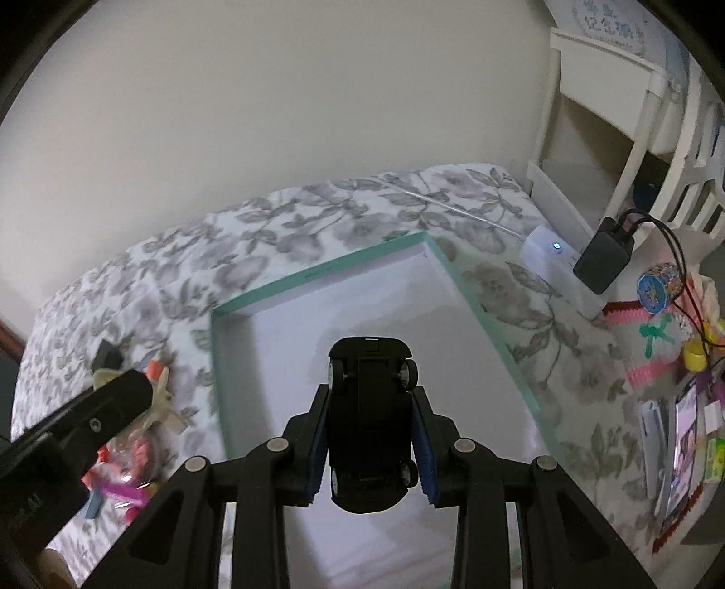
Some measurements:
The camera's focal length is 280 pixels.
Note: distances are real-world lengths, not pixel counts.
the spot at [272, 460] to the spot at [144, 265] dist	18.7 in.
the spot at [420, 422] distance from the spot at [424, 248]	9.0 in.
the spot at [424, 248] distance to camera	11.4 in.
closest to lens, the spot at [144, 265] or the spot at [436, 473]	The spot at [436, 473].
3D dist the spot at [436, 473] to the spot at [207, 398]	9.8 in.
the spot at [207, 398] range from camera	9.3 in.
